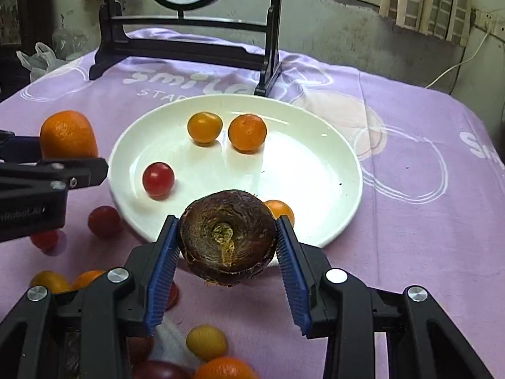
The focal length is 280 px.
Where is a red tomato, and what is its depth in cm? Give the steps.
Position in the image: (158, 179)
Opposite edges: (151, 197), (165, 163)
Span in the image = √((165 - 151)² + (197 - 163)²) = 37 px
True span ≈ 3.5 cm
Depth = focal length · true span / span in the image = 280 · 3.5 / 37 = 26.5 cm
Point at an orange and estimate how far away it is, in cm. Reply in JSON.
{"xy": [67, 133], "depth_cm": 15.1}
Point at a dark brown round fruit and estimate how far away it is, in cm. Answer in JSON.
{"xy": [226, 235], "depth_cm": 10.8}
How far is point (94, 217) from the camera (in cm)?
22.1
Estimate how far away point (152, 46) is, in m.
0.516
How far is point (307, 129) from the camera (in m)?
0.339
